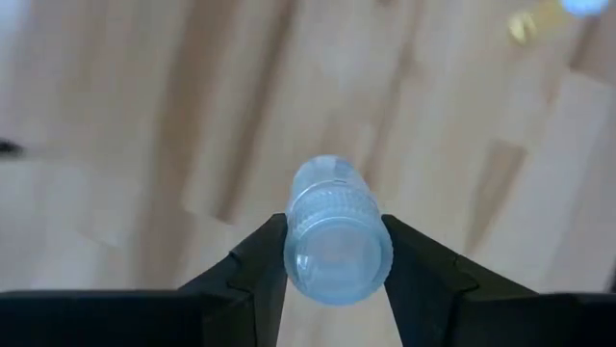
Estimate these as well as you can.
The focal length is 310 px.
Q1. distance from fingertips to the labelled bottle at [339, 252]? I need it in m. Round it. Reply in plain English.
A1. The straight-line distance between the gripper tips and the labelled bottle at [339, 252] is 0.02 meters.

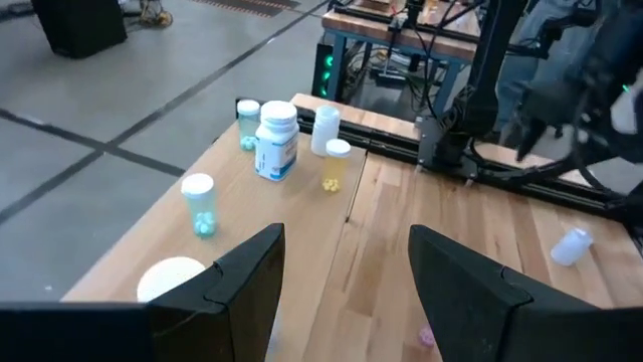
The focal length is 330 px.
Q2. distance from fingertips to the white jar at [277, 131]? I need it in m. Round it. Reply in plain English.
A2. The straight-line distance between the gripper tips and the white jar at [277, 131] is 0.27 meters.

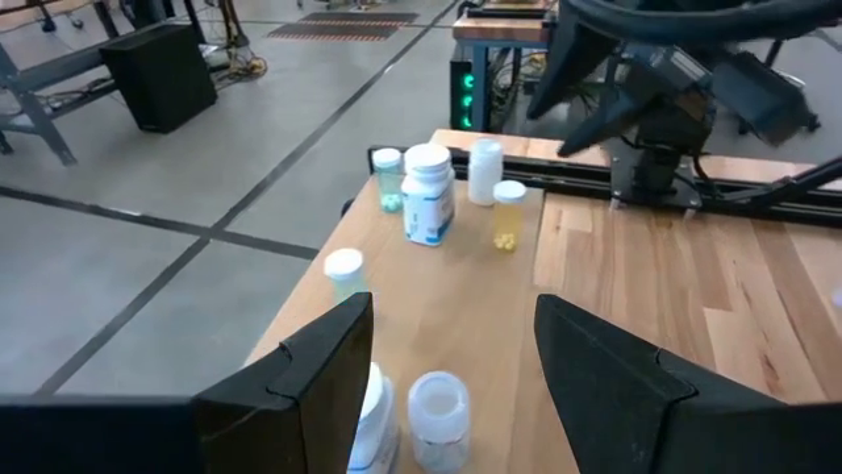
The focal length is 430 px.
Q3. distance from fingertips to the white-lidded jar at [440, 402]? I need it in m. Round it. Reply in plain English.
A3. The straight-line distance between the gripper tips and the white-lidded jar at [440, 402] is 0.13 meters.

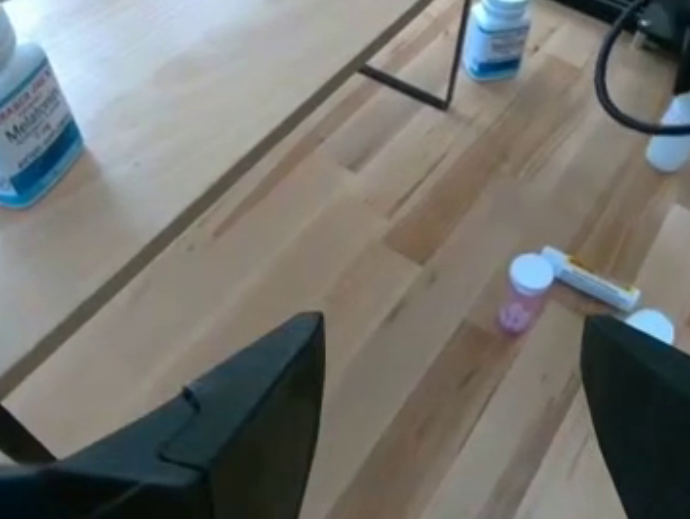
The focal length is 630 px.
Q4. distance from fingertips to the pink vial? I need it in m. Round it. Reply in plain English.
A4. The straight-line distance between the gripper tips and the pink vial is 0.28 meters.

